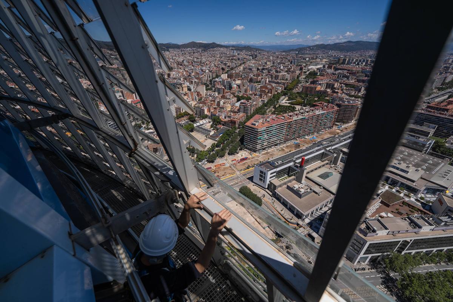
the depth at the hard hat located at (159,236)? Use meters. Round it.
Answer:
It's roughly 1.33 m from the lens.
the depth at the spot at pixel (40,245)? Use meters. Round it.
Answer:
It's roughly 1.11 m from the lens.
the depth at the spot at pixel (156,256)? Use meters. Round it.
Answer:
It's roughly 1.33 m from the lens.
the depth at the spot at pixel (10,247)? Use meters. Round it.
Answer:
It's roughly 1.08 m from the lens.
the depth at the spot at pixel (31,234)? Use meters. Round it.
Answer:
It's roughly 1.09 m from the lens.
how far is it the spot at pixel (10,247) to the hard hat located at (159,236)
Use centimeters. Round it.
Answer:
Looks like 68 cm.
